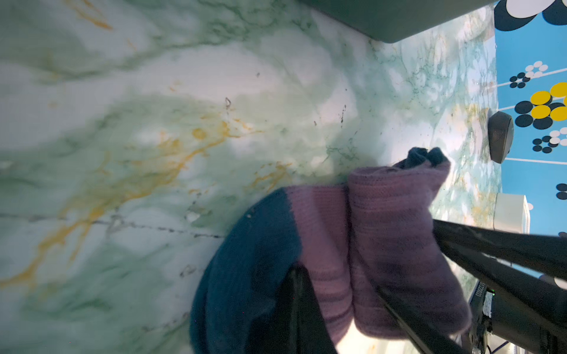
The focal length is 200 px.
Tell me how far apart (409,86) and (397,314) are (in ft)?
0.569

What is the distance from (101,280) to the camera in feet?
0.201

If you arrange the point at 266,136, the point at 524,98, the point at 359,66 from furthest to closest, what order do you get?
1. the point at 524,98
2. the point at 359,66
3. the point at 266,136

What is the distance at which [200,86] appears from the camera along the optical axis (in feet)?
0.256

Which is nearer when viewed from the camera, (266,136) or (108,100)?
(108,100)

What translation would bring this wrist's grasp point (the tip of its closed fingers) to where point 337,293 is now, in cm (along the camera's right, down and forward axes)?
(2.3, 1.4, 1.1)

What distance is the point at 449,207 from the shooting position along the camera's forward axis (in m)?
0.249

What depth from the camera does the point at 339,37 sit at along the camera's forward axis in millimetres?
127

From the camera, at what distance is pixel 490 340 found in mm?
300

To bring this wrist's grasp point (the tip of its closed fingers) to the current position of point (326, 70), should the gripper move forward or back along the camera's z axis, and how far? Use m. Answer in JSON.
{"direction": "forward", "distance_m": 0.026}

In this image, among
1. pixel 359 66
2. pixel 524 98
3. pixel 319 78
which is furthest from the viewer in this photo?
pixel 524 98

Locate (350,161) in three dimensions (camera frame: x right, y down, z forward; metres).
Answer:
(0.037, -0.002, 0.133)

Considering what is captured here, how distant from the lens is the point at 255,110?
9.2 centimetres

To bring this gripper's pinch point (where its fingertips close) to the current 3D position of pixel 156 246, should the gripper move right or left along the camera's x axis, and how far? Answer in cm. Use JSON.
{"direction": "left", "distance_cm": 4.8}

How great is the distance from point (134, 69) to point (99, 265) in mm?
59

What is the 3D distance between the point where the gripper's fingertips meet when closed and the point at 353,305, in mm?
45

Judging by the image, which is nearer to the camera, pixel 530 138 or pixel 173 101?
pixel 173 101

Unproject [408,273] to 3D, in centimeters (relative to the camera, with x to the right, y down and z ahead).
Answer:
(5.7, 5.2, 10.0)

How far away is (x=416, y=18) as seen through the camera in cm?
12.2

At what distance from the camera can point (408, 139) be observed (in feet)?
0.604

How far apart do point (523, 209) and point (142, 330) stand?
61.8cm

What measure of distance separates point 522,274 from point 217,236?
0.472ft

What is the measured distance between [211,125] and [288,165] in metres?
0.041

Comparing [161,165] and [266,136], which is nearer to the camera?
[161,165]

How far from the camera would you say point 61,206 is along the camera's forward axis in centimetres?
5.7

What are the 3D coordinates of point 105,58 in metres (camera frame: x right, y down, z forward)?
(-0.060, -0.031, 0.062)
